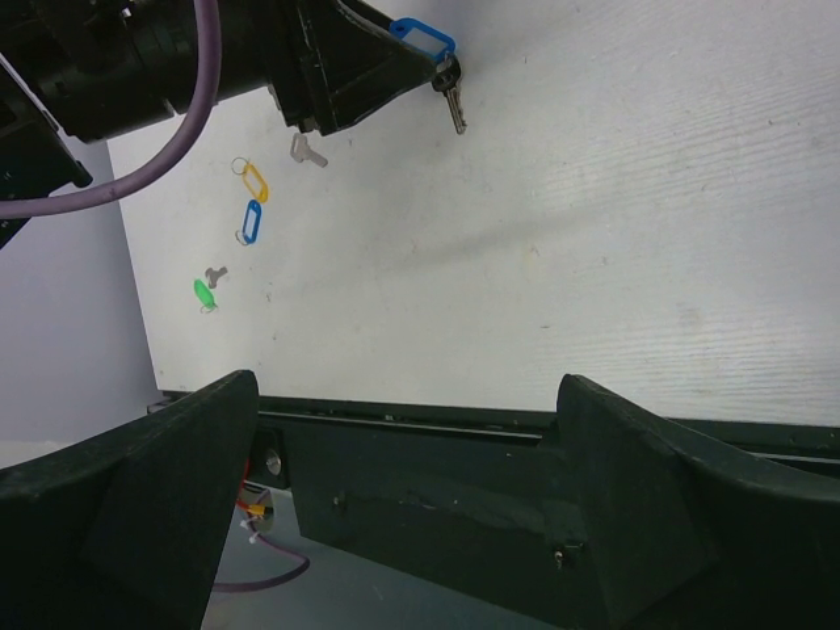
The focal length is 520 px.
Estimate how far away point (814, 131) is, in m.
0.226
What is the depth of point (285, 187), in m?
0.493
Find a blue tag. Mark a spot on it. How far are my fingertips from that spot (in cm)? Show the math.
Where the fingertips would meet: pixel (407, 378), depth: about 14.9 cm
Blue tag: pixel (424, 38), depth: about 32.6 cm
Forward = object depth - fingertip depth = 32.6 - 14.9 = 17.7 cm
Right of the fingertips: about 0.8 cm
Down from the fingertips: about -19.3 cm
Total distance = sqrt(forward^2 + right^2 + down^2) = sqrt(17.7^2 + 0.8^2 + (-19.3)^2) = 26.2 cm
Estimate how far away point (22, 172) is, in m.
0.236
